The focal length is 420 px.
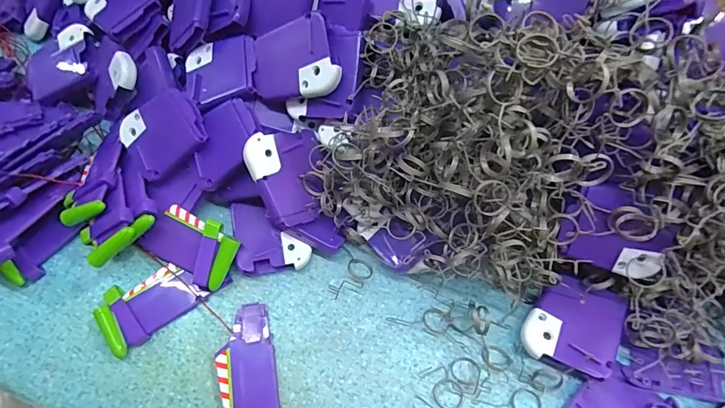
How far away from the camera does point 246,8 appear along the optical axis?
294mm

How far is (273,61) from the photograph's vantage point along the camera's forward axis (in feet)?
0.93

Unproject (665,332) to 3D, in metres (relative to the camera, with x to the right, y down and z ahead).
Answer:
(0.180, 0.077, 0.266)

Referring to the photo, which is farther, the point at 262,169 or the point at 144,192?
the point at 144,192

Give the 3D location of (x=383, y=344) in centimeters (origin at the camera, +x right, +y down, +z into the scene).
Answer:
(1.3, 9.4, 28.4)

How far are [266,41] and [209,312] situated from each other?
0.19m

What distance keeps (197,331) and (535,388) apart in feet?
0.74

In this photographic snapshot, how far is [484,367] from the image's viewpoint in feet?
0.91

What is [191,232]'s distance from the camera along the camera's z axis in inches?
11.43

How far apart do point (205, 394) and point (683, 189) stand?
0.31 m

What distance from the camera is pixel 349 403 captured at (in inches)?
10.61

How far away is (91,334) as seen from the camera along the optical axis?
11.06 inches

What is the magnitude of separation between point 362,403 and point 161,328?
0.473ft

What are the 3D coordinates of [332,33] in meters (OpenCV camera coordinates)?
(-0.021, -0.112, 0.279)

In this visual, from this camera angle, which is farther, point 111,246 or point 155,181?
point 155,181

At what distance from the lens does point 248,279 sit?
0.976ft

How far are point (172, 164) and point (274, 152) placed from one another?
0.262 ft

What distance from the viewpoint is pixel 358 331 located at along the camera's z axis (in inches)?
11.30

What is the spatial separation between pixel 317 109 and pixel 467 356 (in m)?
0.19

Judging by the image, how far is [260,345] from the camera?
27.5 centimetres

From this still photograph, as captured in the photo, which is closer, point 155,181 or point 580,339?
point 580,339
